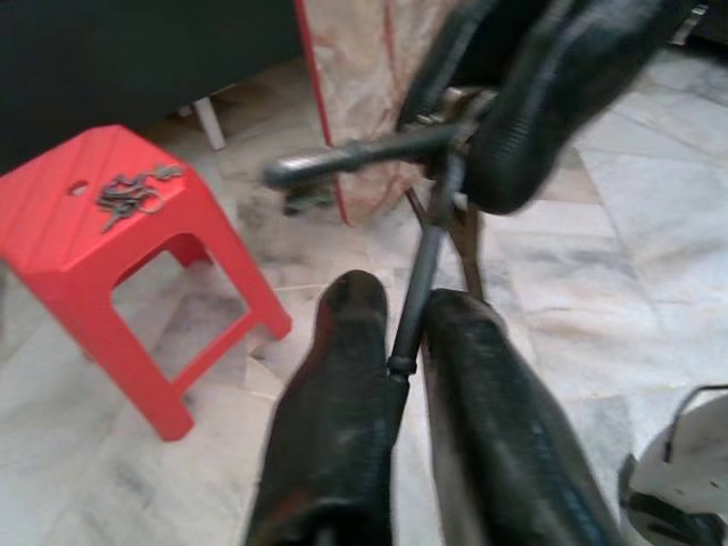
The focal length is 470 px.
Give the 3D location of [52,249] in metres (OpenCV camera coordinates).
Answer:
(-0.416, -0.031, 0.604)

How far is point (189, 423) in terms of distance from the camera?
2.877 feet

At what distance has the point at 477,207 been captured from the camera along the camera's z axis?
4.18 inches

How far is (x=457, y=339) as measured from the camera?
0.244 feet

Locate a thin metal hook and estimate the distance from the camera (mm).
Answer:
(423, 267), 99 mm

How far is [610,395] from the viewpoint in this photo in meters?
0.88

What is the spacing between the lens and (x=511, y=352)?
7.2 centimetres

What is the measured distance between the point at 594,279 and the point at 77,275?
39.56 inches

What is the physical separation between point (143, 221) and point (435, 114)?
622 mm

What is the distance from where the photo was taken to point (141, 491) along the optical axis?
0.84 m

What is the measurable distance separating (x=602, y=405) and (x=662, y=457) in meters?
0.57

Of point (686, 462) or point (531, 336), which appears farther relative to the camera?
point (531, 336)

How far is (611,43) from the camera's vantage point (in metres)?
0.09

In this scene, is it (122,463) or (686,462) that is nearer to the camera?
(686,462)

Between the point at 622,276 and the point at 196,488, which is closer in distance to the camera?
the point at 196,488

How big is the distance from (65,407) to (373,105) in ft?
2.83

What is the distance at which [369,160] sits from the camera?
0.351 ft

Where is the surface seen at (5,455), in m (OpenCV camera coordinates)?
(-0.712, 0.357, 0.901)
